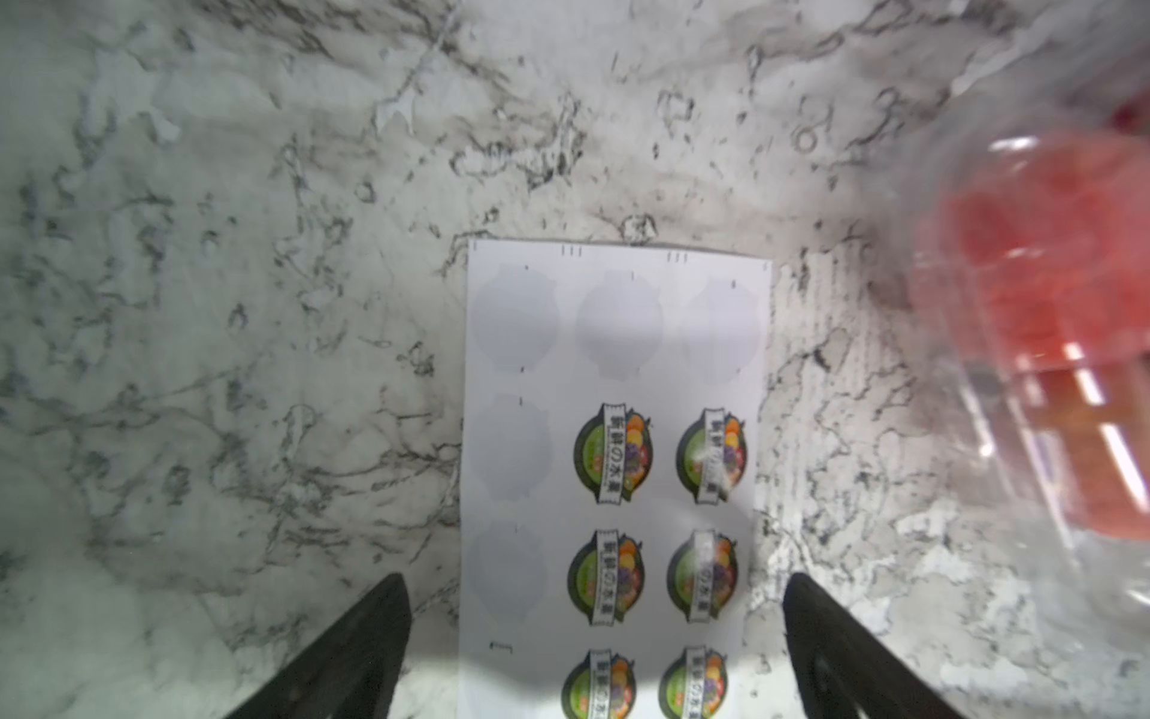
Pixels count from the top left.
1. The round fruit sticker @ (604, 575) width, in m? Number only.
0.019
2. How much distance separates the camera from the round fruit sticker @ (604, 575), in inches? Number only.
4.0
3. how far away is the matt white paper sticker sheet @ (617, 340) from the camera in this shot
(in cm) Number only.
9.7
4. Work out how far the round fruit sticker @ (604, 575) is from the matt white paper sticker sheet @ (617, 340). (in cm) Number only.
5.6
